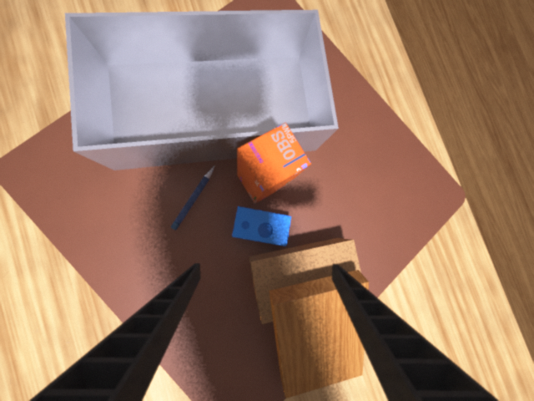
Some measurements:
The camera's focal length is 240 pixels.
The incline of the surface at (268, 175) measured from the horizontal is 0°.
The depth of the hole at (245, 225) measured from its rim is 5 millimetres.
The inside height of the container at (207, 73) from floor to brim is 66 millimetres.
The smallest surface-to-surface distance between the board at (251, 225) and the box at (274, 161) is 8 millimetres.
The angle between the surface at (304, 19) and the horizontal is 90°.
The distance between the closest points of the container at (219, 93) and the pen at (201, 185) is 7 millimetres.
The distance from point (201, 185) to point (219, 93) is 120 millimetres.
